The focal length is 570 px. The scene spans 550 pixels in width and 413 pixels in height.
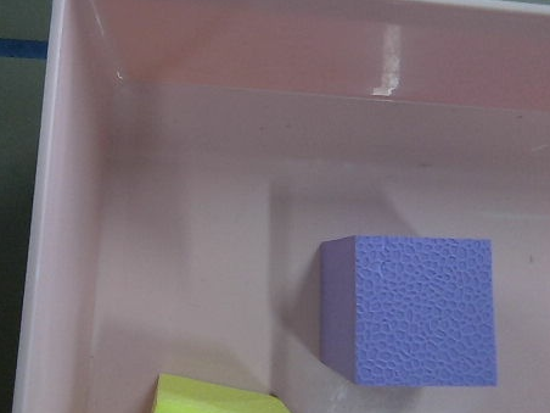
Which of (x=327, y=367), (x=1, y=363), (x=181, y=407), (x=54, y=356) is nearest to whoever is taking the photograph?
(x=54, y=356)

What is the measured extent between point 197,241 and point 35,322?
0.392 feet

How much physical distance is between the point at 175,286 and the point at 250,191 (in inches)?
2.48

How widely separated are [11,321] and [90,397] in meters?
0.05

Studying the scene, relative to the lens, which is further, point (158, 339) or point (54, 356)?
point (158, 339)

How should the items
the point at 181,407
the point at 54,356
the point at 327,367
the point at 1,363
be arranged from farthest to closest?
the point at 327,367 > the point at 1,363 > the point at 181,407 > the point at 54,356

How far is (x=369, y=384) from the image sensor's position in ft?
0.78

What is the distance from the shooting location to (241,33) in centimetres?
24.5

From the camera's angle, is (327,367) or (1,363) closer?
(1,363)

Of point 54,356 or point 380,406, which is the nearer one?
point 54,356

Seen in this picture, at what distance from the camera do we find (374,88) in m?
0.31

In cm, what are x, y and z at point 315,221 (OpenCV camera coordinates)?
(2.2, 0.8, 30.7)

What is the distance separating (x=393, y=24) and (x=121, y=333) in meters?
0.19

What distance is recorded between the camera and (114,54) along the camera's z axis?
26.7cm

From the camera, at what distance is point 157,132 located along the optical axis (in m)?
0.30

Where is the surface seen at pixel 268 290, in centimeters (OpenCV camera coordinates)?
(-0.4, 4.4, 29.8)

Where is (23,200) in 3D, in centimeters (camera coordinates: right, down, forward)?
(-12.8, -0.3, 28.1)

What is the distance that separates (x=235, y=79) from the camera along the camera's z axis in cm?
29.6

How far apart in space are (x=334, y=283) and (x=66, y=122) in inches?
5.70

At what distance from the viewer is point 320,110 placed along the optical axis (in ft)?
1.03

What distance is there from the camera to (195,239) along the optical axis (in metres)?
0.29

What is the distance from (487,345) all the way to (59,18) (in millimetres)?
216

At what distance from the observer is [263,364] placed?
0.29 m
